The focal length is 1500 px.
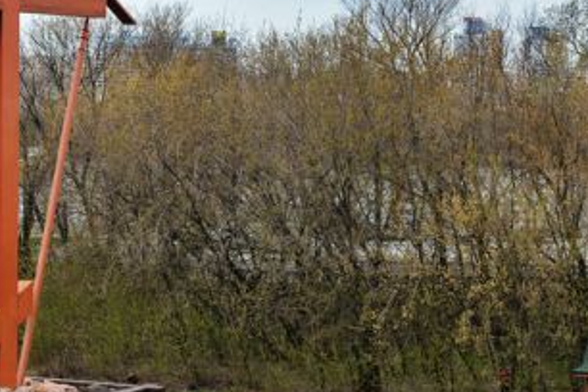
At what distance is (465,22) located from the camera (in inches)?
1544

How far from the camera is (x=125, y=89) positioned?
1382 inches

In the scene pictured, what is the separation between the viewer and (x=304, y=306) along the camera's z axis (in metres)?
31.7

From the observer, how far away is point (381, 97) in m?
31.5

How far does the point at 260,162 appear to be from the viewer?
107 ft

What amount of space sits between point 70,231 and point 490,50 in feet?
34.8

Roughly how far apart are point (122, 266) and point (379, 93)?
6991 mm

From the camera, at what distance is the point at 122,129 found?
33914 millimetres

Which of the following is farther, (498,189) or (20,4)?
(498,189)

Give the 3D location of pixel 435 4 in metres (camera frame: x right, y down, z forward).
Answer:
(5.21, -7.06, 55.61)

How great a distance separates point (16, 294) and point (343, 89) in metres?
18.5

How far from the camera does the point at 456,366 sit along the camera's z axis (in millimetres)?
33192

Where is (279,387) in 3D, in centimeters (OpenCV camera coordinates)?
(-30, 391, 3076)

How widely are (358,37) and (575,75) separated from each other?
187 inches

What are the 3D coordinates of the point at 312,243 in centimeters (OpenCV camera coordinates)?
(39, 101, 3219)

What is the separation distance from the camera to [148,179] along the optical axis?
33692 mm

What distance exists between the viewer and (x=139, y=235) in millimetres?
33259

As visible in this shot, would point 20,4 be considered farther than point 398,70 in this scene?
No

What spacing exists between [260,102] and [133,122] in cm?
312

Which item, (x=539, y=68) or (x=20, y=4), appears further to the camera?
(x=539, y=68)

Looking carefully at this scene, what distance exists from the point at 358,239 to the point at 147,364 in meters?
5.61
